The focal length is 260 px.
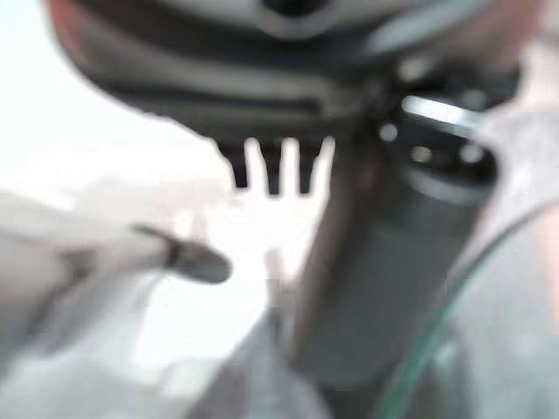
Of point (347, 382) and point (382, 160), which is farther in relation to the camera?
point (347, 382)

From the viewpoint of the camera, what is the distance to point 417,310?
0.071m

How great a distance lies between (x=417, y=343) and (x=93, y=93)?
0.589 metres

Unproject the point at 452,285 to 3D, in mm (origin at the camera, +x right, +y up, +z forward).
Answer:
(99, -41, 162)

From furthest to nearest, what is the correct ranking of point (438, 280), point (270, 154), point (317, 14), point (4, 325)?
point (270, 154), point (4, 325), point (438, 280), point (317, 14)

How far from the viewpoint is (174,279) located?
46.6cm

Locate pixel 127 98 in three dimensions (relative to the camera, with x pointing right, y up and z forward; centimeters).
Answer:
(-3.1, 2.3, 5.1)

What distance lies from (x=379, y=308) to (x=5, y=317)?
125mm

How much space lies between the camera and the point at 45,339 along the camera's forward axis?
0.119 metres

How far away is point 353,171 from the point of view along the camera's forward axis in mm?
64

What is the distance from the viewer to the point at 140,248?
0.240 metres

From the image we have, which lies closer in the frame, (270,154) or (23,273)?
(23,273)

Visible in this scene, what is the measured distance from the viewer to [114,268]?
165 mm

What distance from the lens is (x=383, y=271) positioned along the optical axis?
6.4 cm

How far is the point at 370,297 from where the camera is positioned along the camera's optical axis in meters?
0.070

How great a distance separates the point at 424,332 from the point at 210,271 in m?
0.375

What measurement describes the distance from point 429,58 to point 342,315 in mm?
66

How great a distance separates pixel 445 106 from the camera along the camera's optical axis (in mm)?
50

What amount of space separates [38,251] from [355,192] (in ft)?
0.479

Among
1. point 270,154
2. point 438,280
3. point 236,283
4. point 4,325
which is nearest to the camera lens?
point 438,280

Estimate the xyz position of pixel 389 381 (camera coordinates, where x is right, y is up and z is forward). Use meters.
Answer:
(0.053, -0.088, 0.144)

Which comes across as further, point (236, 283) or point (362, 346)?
point (236, 283)
